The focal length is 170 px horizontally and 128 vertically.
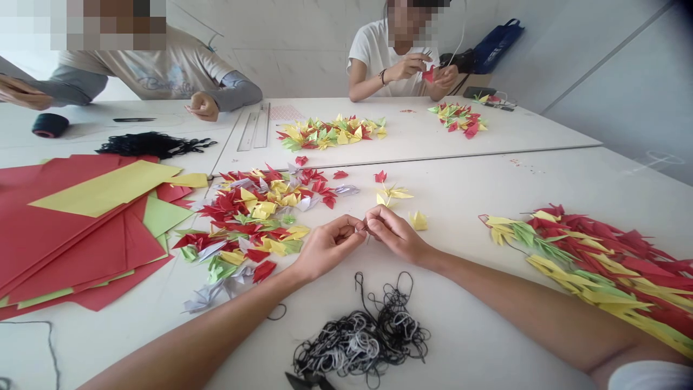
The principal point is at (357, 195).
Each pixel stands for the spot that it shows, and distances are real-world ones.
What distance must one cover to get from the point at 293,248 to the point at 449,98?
3.653ft

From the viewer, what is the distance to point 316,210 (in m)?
0.349

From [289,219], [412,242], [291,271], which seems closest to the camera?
[291,271]

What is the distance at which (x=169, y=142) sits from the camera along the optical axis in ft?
1.520

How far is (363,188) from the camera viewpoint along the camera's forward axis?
15.37 inches

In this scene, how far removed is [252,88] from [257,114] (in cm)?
17.8

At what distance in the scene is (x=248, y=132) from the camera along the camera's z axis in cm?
52.6

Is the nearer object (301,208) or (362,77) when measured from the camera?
(301,208)

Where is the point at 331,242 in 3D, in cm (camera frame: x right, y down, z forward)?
(-3.6, 8.6, 23.4)

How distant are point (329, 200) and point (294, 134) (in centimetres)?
30.6

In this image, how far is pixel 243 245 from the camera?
0.891 ft

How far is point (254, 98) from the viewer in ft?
2.265

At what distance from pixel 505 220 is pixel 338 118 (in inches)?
23.37

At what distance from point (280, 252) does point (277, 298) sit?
0.083 metres

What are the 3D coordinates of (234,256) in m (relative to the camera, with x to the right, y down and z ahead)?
(-0.192, 0.125, 0.266)

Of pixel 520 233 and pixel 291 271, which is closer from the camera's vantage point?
pixel 291 271

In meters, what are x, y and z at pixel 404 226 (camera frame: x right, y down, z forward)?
(0.068, 0.060, 0.250)

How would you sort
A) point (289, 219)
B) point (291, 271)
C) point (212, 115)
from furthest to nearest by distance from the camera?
point (212, 115), point (289, 219), point (291, 271)

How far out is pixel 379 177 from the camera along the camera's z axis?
407 mm

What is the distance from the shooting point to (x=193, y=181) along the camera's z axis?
364mm

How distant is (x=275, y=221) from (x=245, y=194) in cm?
8.7

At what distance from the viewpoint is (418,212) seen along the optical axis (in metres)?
0.324

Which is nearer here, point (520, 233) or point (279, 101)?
point (520, 233)
